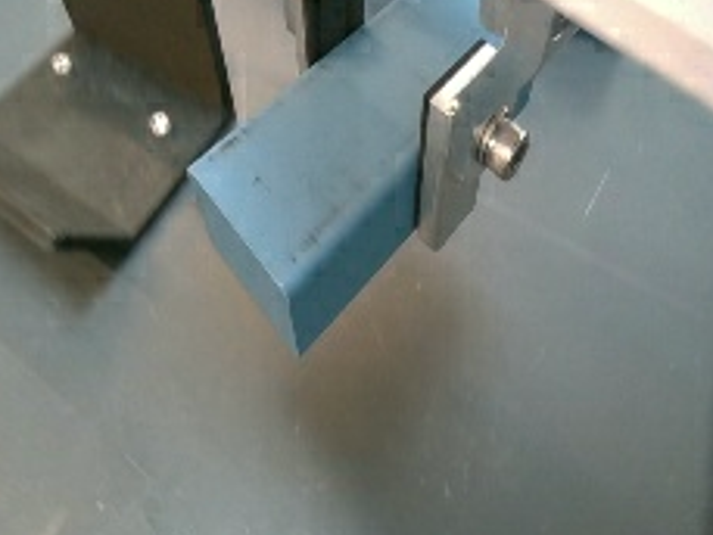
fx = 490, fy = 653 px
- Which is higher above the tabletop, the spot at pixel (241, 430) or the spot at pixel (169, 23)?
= spot at pixel (169, 23)
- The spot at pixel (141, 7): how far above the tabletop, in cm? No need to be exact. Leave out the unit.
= 4
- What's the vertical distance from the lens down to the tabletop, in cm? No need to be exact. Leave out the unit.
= 18
